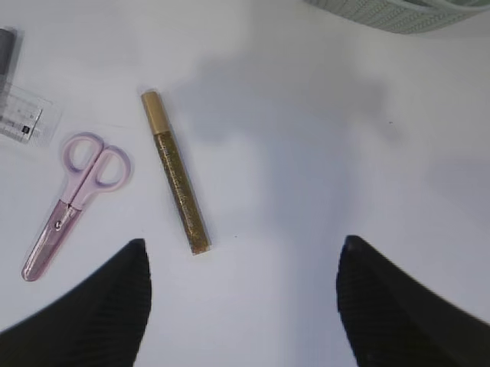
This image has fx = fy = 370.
(1) In normalised coordinates running from -1 at the right edge to +1 at the left edge, is the basket located at x=403, y=17's horizontal coordinate negative or positive?
Solution: Negative.
(2) From the camera's view, if a tape measure were pulled out from the pink scissors to reach the gripper, which way would it extend, left or right?
Solution: Right.
